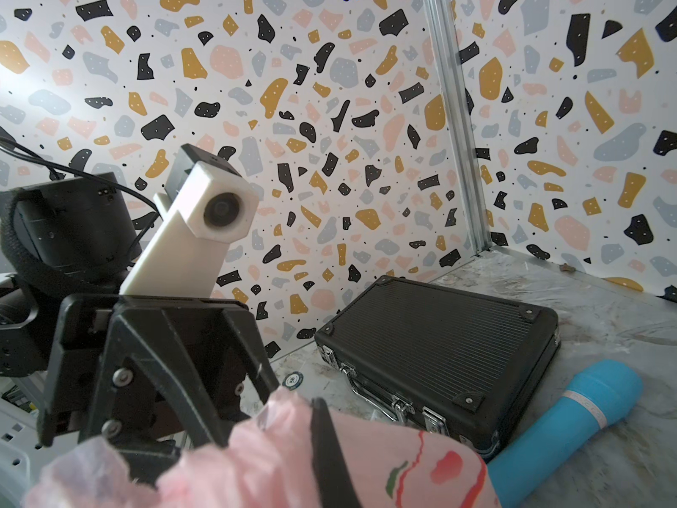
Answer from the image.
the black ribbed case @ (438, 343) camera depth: 40 cm
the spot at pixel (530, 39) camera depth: 47 cm
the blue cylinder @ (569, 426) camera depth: 30 cm
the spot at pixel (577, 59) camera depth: 43 cm
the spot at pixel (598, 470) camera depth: 29 cm
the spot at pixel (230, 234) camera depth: 16 cm
